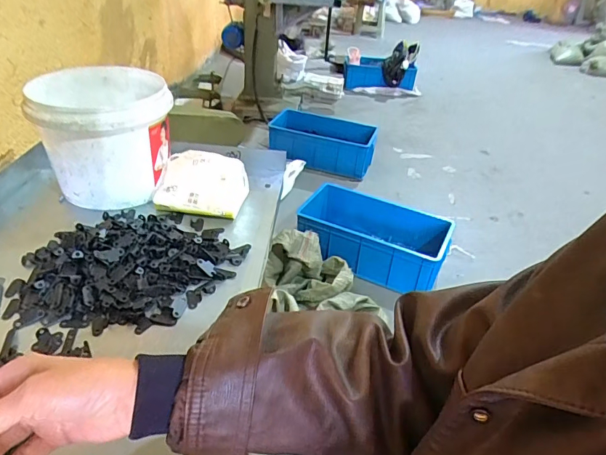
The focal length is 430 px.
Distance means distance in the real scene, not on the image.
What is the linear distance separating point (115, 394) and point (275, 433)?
109 millimetres

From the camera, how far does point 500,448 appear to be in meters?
0.228

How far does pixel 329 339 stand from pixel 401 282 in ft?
4.642

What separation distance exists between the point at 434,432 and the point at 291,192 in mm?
1987

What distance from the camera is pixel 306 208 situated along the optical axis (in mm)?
1769

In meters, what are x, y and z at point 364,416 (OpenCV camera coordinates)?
(0.042, 0.130, 0.299)

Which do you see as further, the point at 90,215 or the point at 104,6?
the point at 104,6

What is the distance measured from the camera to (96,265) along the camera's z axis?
499 millimetres

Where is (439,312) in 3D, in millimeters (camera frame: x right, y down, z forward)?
(103, 64, 324)

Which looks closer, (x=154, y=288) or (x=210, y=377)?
(x=210, y=377)

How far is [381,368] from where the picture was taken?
306 millimetres

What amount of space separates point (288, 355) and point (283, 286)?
1.228m

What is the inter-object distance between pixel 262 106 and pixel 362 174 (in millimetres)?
871

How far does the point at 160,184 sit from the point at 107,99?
0.181 meters

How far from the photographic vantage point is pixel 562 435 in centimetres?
20.0

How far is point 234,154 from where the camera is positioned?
29.34 inches

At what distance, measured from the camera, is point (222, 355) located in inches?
11.47

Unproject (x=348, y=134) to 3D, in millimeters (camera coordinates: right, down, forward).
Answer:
(271, -557, 2577)

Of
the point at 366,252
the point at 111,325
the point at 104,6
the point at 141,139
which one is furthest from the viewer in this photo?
the point at 104,6

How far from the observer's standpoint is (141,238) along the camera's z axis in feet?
1.781

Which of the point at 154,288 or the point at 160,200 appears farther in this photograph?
the point at 160,200

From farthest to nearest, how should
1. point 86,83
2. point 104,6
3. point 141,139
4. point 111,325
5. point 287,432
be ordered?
point 104,6 → point 86,83 → point 141,139 → point 111,325 → point 287,432

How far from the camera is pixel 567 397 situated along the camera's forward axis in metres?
0.184
